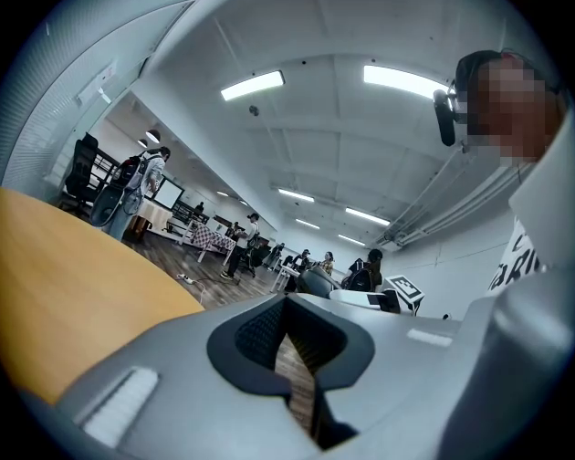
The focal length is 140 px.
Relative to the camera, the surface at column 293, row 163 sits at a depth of 405 cm.
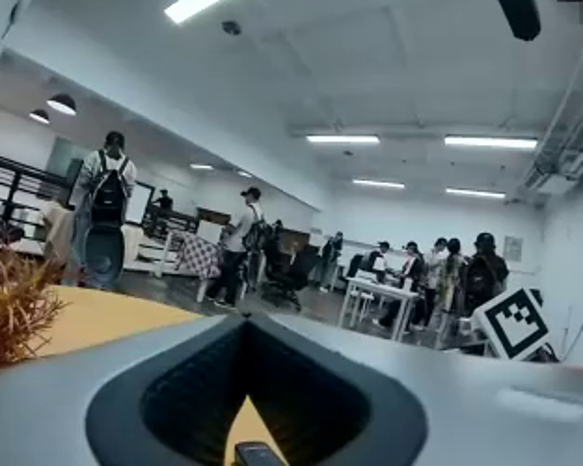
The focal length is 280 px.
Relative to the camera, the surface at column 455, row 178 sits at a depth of 540 cm.
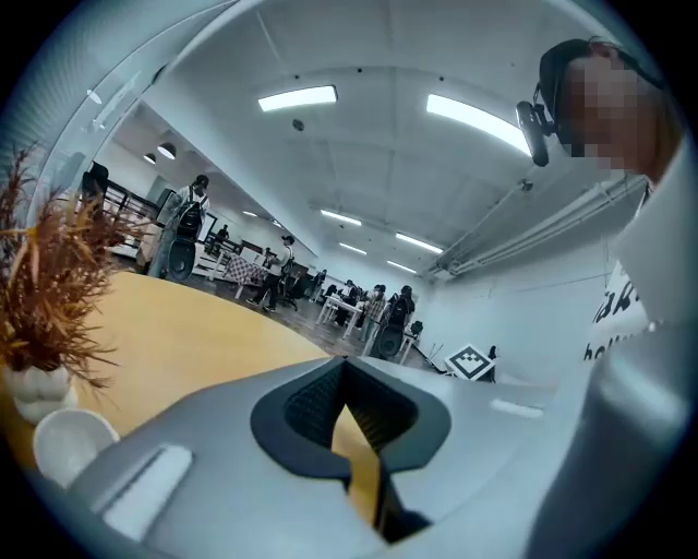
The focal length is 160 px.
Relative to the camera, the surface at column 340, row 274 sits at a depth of 573 cm.
